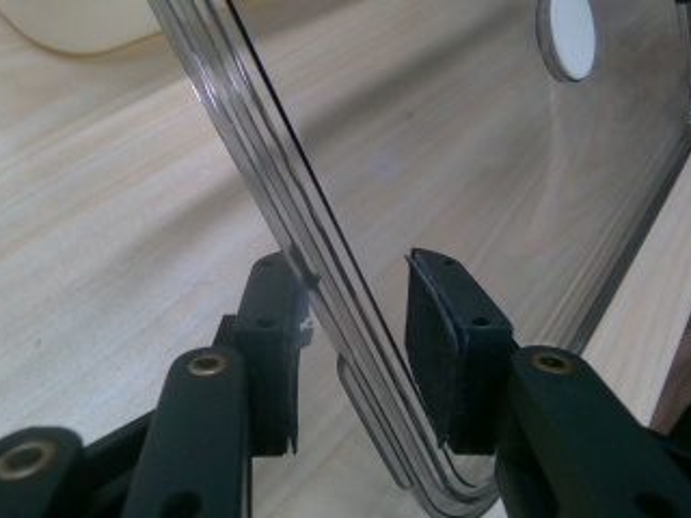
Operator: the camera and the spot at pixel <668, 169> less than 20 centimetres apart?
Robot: No.
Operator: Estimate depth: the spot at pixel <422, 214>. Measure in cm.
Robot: 19 centimetres.
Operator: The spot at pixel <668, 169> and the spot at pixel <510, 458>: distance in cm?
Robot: 26 centimetres.
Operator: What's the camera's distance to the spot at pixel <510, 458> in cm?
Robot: 7 centimetres.
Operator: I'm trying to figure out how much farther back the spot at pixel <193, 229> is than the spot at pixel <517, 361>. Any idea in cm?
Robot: 9 centimetres.
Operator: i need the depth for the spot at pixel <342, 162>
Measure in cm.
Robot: 19 centimetres.
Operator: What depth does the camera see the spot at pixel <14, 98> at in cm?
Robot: 16 centimetres.
